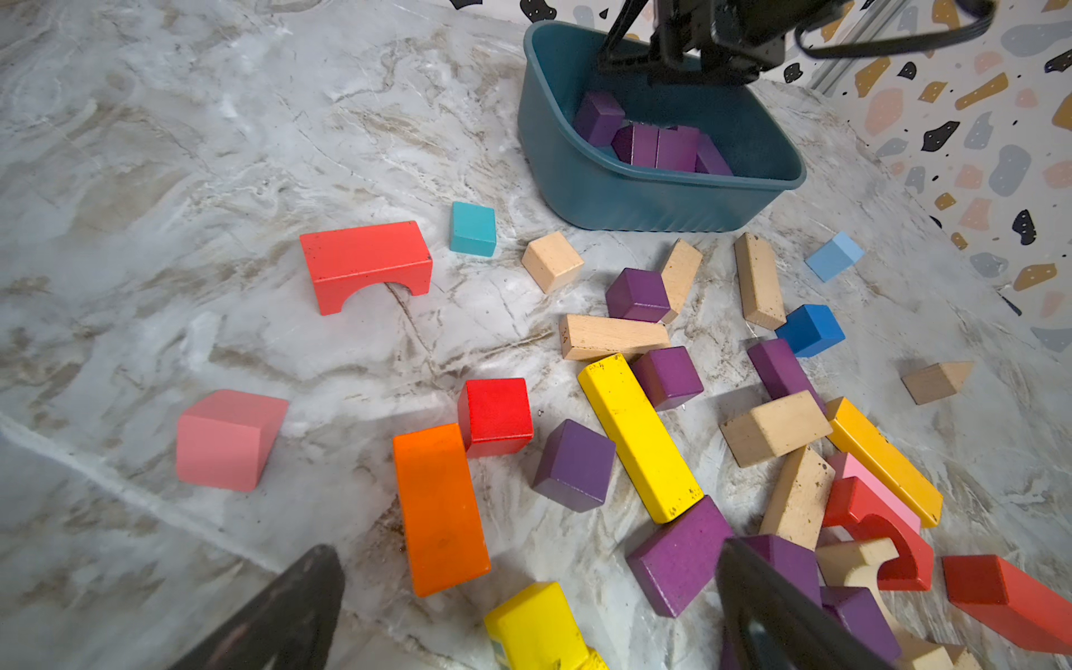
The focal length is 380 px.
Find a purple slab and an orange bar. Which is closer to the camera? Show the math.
Purple slab: at (678, 556), depth ~ 18.8 cm
Orange bar: at (440, 510), depth ~ 15.1 cm
Compare the depths: 15.1 < 18.8
Answer: orange bar
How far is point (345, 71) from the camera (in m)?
0.288
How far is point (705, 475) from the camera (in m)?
0.229
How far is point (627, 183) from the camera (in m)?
0.250
